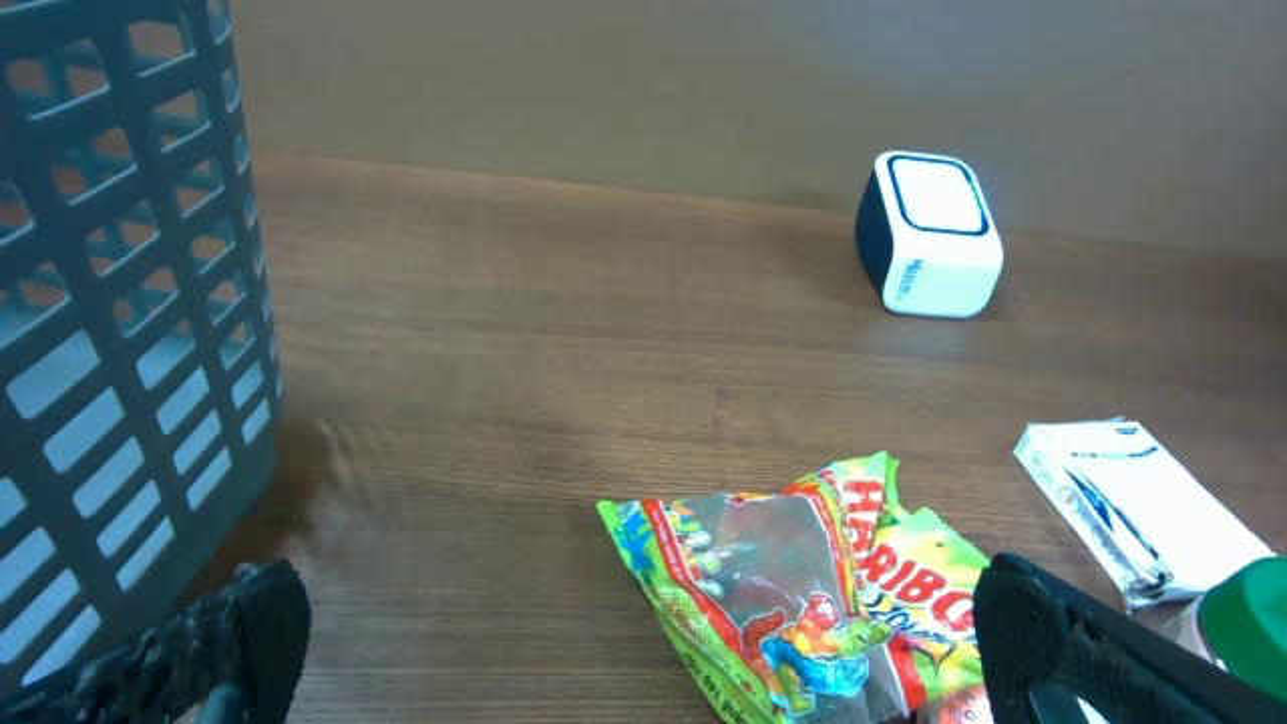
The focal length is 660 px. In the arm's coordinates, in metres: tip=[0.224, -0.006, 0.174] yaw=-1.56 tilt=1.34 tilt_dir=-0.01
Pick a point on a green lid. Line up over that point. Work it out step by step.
Green lid: pixel (1243, 604)
Where the gripper would land: below the image
Error right in the image ≈ 0.245 m
Error up in the image ≈ 0.082 m
Image right, in the arm's axes = (cos(yaw), sin(yaw)) = (cos(-1.56), sin(-1.56)) = (0.011, -1.000)
Image up, in the arm's axes = (-sin(yaw), cos(yaw)) = (1.000, 0.011)
Move = error right × image right + error up × image up = 0.245 × (0.011, -1.000) + 0.082 × (1.000, 0.011) = (0.085, -0.244) m
New position = tip + move = (0.224, -0.006) + (0.085, -0.244) = (0.309, -0.250) m
Length of the move = √(0.085² + (-0.244)²) = 0.258 m
Lined up to begin with (within 0.02 m)? 0.258 ≥ 0.02, so no
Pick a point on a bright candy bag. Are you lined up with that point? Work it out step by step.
Bright candy bag: pixel (807, 582)
Where the gripper would land: below the image
Error right in the image ≈ 0.085 m
Error up in the image ≈ 0.099 m
Image right, in the arm's axes = (cos(yaw), sin(yaw)) = (cos(-1.56), sin(-1.56)) = (0.011, -1.000)
Image up, in the arm's axes = (-sin(yaw), cos(yaw)) = (1.000, 0.011)
Move = error right × image right + error up × image up = 0.085 × (0.011, -1.000) + 0.099 × (1.000, 0.011) = (0.100, -0.084) m
New position = tip + move = (0.224, -0.006) + (0.100, -0.084) = (0.324, -0.090) m
Length of the move = √(0.100² + (-0.084)²) = 0.131 m
Lined up (within 0.02 m)? 0.131 ≥ 0.02, so no
